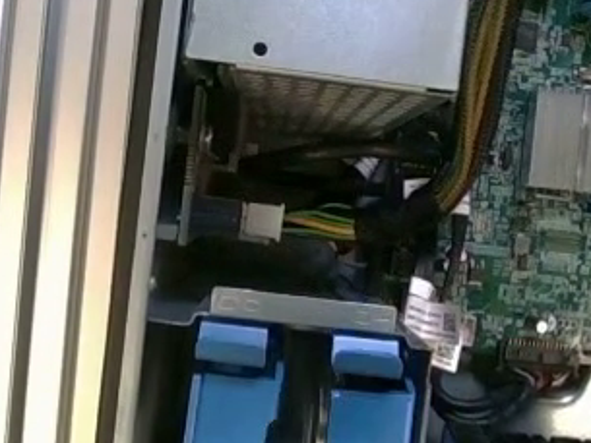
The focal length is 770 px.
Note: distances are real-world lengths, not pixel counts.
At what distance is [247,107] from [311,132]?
4.6 cm

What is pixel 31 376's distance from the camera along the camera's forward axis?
34.4 centimetres

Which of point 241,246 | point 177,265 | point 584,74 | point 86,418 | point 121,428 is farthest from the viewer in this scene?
point 86,418

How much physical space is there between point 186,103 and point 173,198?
2.5 centimetres

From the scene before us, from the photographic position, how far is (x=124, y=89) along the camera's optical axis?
341 mm

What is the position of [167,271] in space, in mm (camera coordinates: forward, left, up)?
(205, 34, -13)

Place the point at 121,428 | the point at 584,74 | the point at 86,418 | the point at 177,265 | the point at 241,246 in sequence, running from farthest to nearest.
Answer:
the point at 86,418, the point at 584,74, the point at 241,246, the point at 177,265, the point at 121,428

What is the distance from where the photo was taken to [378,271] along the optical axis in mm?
279

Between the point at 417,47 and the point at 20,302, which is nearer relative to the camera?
the point at 417,47

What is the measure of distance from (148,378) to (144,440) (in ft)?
0.050

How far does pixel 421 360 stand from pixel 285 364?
3.5 centimetres

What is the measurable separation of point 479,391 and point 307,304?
16.8cm

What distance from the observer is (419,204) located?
253 millimetres

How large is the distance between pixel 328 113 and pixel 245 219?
0.041 metres

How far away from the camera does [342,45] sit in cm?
17.2

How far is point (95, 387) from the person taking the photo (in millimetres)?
344

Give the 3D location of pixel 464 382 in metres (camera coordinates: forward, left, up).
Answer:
(0.326, -0.073, -0.069)

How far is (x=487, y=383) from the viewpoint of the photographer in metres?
0.327

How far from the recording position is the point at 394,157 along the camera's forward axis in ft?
0.789

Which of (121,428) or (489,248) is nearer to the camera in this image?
(121,428)

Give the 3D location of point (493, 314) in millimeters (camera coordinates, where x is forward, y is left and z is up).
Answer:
(326, -85, -40)

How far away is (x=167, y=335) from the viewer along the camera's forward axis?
0.184 m

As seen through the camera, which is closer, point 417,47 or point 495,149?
point 417,47
